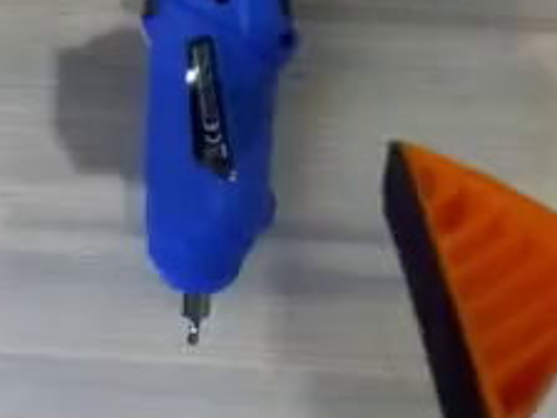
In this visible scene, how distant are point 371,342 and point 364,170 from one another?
74 mm

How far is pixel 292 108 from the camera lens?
0.355 meters

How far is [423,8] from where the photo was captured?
347 mm

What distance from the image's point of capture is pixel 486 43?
0.353 m

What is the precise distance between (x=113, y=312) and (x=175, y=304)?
26 millimetres

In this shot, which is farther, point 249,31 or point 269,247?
point 269,247

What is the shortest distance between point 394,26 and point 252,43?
2.67 inches

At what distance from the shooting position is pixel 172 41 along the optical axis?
0.305 meters

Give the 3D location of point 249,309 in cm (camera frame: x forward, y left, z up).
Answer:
(38.0, 1.3, -4.1)

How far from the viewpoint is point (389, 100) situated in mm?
357

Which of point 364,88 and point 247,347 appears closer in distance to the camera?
point 364,88

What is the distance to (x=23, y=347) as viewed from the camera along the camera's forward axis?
37.7 centimetres

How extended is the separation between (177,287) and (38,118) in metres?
0.086

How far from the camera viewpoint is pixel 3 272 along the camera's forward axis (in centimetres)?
36.6

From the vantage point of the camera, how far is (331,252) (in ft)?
1.230

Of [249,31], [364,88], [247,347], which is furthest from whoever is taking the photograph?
[247,347]

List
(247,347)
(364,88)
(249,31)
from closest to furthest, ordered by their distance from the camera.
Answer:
(249,31), (364,88), (247,347)

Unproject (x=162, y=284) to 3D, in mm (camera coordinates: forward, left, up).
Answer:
(374, 48, -31)

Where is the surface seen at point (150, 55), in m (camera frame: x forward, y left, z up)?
(0.314, 0.045, 0.054)

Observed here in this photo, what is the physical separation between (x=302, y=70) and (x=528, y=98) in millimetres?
88

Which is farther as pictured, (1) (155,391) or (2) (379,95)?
(1) (155,391)

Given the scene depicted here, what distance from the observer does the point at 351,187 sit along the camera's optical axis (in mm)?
367

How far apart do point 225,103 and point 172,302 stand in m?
0.103
